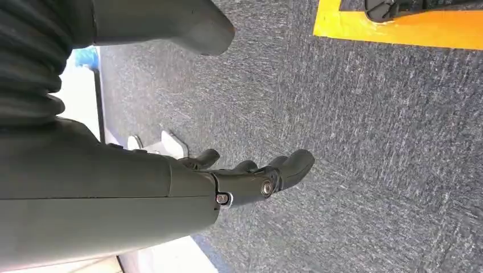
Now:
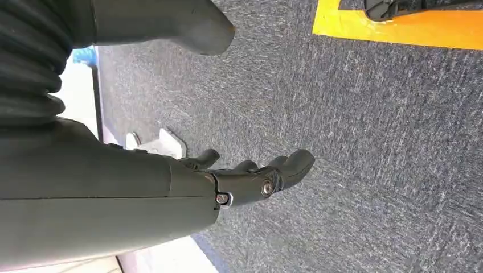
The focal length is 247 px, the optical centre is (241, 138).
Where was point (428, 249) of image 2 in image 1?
[432, 251]
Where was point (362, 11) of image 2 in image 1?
[363, 12]
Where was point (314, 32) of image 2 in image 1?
[314, 33]
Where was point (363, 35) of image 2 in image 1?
[364, 36]
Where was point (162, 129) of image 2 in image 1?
[163, 132]
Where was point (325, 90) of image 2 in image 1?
[326, 92]
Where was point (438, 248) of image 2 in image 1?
[442, 250]
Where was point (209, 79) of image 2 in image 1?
[210, 81]
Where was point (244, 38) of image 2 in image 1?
[244, 41]
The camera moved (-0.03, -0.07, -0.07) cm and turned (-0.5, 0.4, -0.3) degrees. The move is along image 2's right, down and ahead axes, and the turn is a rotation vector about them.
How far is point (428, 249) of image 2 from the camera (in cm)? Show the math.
Match in image 1: (432, 251)
Lens distortion: small
Corrected for the turn = (432, 251) rotated by (0.5, -0.4, 0.3) degrees = (428, 249)
Shift in x = 428 − 428 = 0 px, too small to triangulate
Estimated depth ≈ 53.8 cm
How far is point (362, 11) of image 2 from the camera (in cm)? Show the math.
Match in image 1: (363, 12)
Lens distortion: small
Corrected for the turn = (363, 12) rotated by (0.5, -0.4, 0.3) degrees = (362, 10)
Shift in y = 10 − 11 = -1 px, too small to triangulate
Estimated depth ≈ 55.7 cm
